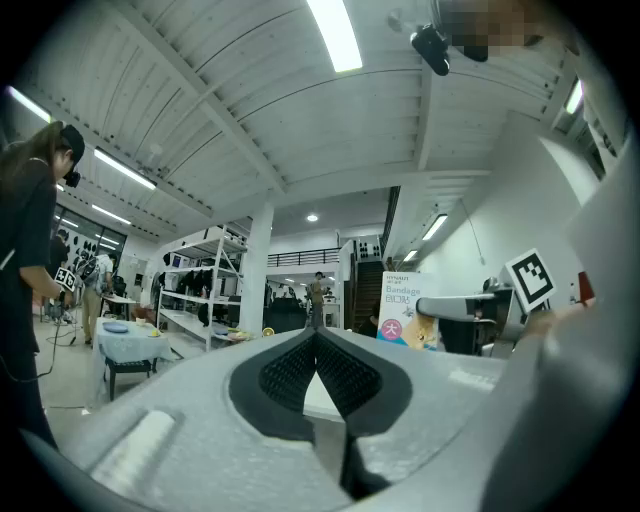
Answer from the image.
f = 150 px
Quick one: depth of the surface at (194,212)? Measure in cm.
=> 296.8cm
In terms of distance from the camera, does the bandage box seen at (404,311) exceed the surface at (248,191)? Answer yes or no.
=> No
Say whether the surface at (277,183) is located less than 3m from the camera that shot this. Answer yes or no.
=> Yes
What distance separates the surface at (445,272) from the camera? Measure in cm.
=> 321.7cm
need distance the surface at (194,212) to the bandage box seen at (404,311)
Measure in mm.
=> 4249mm
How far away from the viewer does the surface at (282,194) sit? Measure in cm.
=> 232.0cm
